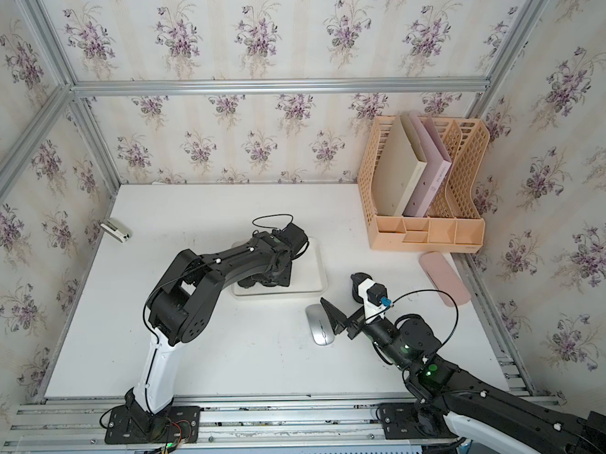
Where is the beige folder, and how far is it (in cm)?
(398, 167), 101.8 cm
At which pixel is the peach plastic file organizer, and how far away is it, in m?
(453, 221), 1.015 m
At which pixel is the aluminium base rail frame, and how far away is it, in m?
(327, 442), 0.726 m
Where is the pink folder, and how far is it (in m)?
(437, 168), 0.882 m
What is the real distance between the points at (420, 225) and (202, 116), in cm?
76.0
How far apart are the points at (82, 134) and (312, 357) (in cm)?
94.2
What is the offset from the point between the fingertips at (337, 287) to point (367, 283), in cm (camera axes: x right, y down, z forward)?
3.8, -2.9, -10.3
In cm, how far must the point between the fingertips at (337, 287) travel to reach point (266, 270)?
18.1
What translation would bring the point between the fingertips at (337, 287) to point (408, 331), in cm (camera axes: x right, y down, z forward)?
9.5, 4.5, -16.1
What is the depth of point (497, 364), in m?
0.836
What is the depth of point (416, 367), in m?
0.606
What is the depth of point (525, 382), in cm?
83.8
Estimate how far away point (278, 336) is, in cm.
87.6
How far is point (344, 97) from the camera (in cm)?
103.5
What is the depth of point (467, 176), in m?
1.092
